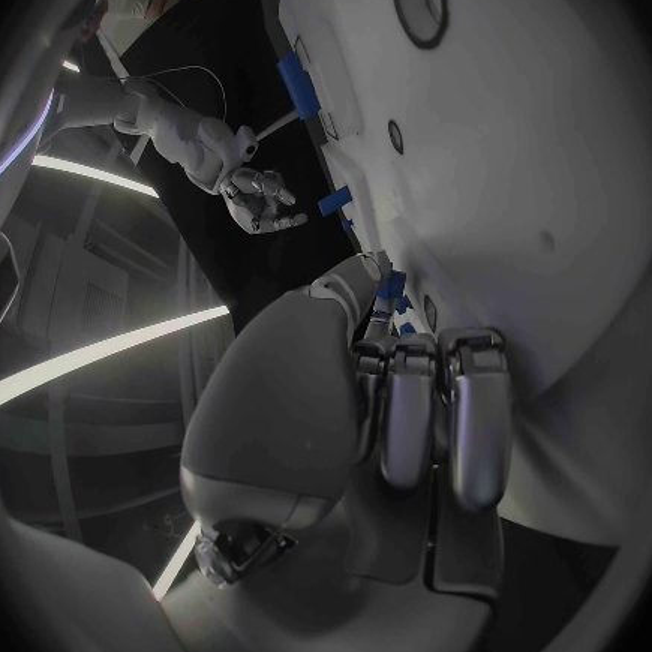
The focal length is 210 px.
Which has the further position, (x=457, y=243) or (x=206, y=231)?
(x=206, y=231)

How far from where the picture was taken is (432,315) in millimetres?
122

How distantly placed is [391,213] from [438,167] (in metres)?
0.08

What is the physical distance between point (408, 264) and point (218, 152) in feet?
1.27

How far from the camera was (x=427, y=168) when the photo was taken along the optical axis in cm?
6.1

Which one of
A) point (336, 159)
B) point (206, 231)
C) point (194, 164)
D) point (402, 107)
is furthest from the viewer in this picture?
point (206, 231)

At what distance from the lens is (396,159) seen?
8.3 centimetres

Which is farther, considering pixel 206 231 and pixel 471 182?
pixel 206 231

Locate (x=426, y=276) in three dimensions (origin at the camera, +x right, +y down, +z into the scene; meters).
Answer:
(0.059, -0.023, 0.110)

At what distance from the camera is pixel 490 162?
0.110ft

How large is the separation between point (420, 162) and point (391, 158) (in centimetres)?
3.0

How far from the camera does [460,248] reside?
0.202 feet

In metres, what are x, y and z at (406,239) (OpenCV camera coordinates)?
(0.052, -0.044, 0.120)

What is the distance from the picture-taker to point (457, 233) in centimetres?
6.0

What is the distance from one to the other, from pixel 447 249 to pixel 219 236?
130.0cm

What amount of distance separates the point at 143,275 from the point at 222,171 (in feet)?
7.34

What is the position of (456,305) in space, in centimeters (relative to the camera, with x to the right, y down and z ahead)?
(6.0, -0.7, 8.2)

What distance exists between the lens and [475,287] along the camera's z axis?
2.38 inches

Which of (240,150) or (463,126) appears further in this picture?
(240,150)

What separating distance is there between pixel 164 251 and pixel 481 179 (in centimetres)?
292.2

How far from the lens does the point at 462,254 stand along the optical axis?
0.06m

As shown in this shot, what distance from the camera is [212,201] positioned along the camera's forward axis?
39.66 inches

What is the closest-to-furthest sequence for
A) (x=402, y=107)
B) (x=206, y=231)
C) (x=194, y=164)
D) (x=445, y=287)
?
1. (x=402, y=107)
2. (x=445, y=287)
3. (x=194, y=164)
4. (x=206, y=231)
